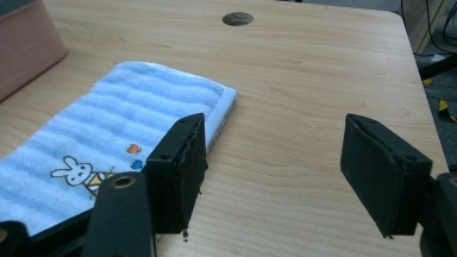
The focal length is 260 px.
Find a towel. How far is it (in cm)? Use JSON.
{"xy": [95, 142], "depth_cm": 21.1}
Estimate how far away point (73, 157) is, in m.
0.201
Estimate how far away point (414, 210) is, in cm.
6.9
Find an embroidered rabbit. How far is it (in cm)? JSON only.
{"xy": [79, 175], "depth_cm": 19.2}
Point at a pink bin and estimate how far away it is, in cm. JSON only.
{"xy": [32, 46], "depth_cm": 29.1}
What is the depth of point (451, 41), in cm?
144.6
